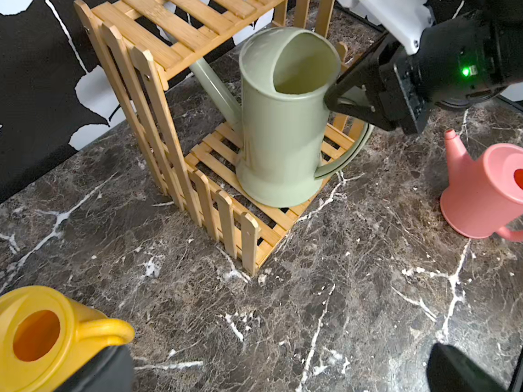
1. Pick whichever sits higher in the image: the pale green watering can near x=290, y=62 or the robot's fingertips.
The pale green watering can near x=290, y=62.
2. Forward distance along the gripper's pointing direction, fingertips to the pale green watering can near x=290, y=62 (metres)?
0.334
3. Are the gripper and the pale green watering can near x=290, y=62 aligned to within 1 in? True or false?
False.
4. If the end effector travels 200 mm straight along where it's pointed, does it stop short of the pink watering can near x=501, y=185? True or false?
True.
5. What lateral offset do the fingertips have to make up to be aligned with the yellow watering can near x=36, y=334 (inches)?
left 9.4
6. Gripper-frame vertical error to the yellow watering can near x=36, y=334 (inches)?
down 6.9
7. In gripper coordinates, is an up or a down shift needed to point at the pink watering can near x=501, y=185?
down
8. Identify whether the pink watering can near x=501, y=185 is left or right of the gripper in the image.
right
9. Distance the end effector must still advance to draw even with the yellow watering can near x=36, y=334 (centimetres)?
14.7
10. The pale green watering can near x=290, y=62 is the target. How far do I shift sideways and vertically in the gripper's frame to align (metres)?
right 0.015 and up 0.041
